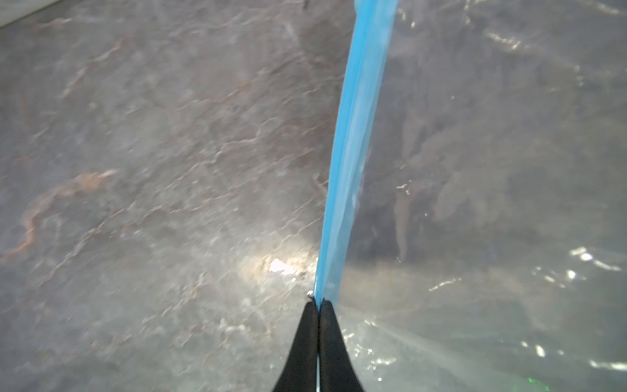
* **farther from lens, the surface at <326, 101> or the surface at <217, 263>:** surface at <217, 263>
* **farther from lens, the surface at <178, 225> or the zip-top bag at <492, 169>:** surface at <178, 225>
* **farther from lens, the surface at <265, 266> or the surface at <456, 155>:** surface at <265, 266>
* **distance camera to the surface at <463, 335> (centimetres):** 11
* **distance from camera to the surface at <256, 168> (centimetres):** 12
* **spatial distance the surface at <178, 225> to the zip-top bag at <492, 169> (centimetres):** 17
